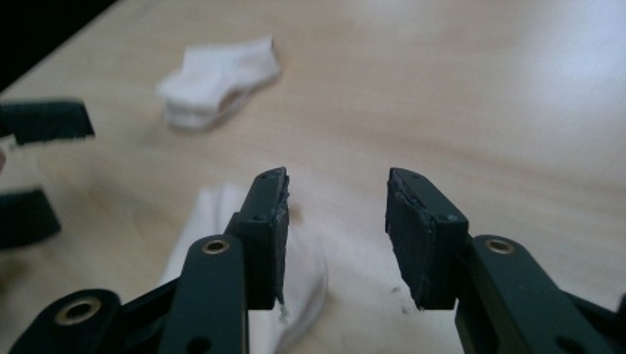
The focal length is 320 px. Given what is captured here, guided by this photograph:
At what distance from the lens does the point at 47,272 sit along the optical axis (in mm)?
208

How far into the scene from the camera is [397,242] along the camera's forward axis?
0.310ft

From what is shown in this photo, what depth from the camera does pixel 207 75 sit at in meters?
0.254

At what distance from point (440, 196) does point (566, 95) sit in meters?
0.163

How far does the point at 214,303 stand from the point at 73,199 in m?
0.251

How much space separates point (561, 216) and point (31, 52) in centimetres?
66.6

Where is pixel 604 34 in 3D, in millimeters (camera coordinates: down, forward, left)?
(-90, 203, -186)

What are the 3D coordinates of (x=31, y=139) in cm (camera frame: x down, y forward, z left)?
(-2.1, 18.3, 16.1)

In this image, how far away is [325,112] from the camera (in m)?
0.226

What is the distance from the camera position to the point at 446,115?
198 mm

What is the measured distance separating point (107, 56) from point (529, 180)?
1.405ft

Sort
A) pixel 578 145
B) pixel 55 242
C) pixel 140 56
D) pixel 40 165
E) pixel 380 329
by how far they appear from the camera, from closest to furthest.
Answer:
1. pixel 380 329
2. pixel 578 145
3. pixel 55 242
4. pixel 40 165
5. pixel 140 56

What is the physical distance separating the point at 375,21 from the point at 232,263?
0.267 meters

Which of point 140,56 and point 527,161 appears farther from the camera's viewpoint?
point 140,56

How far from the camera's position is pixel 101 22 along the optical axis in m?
0.434

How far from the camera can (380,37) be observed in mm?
260

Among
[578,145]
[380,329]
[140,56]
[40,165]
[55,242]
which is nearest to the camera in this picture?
[380,329]

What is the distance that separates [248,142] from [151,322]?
175mm

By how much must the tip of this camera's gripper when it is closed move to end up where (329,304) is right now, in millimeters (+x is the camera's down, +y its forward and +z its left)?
(54, 40, 0)

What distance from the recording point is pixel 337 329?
0.146 m

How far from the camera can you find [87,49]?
0.394 metres

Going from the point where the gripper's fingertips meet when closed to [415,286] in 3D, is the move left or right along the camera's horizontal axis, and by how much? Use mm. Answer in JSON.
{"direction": "right", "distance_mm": 17}

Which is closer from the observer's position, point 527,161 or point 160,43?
point 527,161

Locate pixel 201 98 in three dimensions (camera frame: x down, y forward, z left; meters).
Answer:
(-0.059, 0.240, 0.083)

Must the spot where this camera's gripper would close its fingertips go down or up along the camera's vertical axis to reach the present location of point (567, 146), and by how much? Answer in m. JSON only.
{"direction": "up", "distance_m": 0.022}

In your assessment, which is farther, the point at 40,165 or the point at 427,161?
the point at 40,165

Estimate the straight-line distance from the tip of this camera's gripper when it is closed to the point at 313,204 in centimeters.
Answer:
7.5
